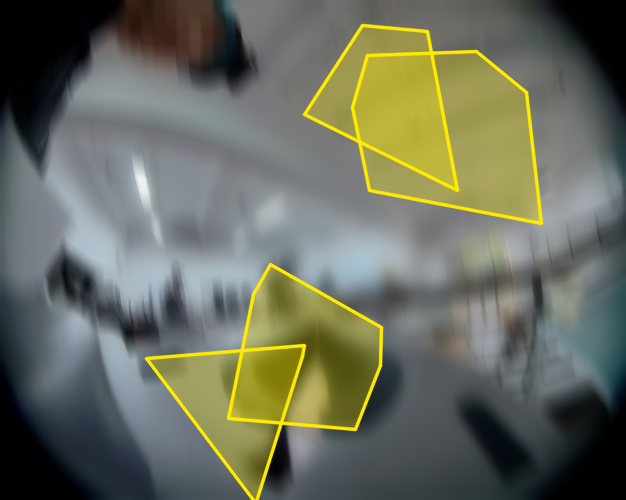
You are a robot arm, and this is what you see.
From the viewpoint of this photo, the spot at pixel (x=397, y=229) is 3.51 meters away.
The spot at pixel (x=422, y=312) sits 3.22 meters from the camera.
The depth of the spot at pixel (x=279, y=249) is 6.27 meters.
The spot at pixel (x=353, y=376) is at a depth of 0.06 meters.
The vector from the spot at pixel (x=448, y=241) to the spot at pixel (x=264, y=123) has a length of 6.76 meters.
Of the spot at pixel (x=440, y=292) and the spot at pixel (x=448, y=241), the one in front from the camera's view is the spot at pixel (x=440, y=292).
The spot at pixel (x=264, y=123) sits 1.04 meters from the camera.
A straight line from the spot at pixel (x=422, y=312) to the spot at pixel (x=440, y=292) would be 3.51 meters long.
